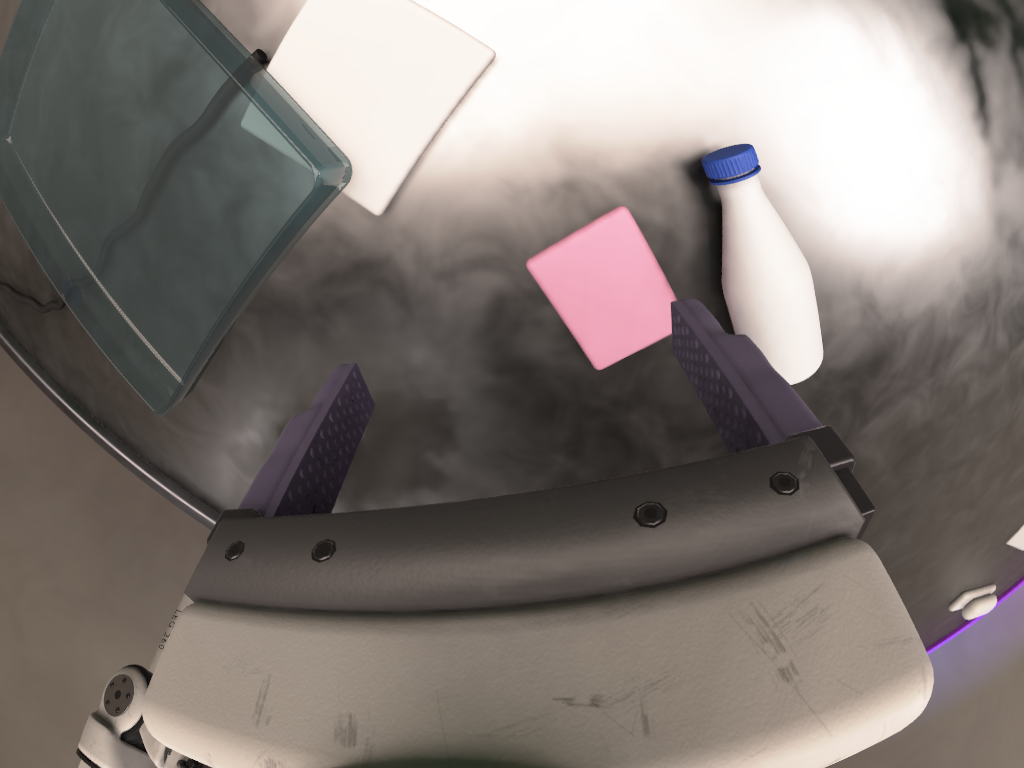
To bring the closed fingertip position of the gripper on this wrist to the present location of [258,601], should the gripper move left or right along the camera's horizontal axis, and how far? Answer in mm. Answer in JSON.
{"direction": "left", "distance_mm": 40}

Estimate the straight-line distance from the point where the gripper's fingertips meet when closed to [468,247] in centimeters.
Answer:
13.4

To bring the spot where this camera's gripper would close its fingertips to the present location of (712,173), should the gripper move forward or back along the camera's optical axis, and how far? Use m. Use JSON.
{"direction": "forward", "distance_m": 0.041}

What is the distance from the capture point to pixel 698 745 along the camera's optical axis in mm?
30

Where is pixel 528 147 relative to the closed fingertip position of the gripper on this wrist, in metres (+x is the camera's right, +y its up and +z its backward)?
(0.009, 0.123, -0.073)

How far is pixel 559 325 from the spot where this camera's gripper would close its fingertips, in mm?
140

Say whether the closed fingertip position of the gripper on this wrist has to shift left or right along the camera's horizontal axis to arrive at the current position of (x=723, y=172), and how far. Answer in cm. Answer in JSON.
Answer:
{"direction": "right", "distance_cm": 10.5}

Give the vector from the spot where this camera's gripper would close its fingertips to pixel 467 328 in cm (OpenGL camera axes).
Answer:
(-3.0, 2.7, -14.1)

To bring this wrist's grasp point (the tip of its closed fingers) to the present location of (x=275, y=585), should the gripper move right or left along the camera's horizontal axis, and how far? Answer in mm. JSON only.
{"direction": "left", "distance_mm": 38}

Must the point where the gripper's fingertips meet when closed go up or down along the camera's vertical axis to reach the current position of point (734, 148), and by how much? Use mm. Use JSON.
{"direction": "up", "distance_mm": 113}

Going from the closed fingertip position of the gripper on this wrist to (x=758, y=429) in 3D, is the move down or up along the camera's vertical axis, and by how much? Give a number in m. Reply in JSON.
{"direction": "down", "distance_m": 0.019}

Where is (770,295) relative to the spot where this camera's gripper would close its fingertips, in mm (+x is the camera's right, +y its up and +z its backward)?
(137, 37, -54)

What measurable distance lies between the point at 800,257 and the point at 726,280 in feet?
0.150

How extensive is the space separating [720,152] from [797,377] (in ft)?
0.449

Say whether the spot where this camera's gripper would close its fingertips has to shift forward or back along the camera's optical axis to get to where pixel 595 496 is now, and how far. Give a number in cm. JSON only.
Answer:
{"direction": "back", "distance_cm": 9.0}

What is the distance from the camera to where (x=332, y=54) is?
0.625 feet

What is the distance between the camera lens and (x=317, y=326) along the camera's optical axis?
30.0 cm

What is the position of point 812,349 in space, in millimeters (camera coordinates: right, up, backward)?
(176, 20, -220)

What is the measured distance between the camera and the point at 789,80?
0.182 meters
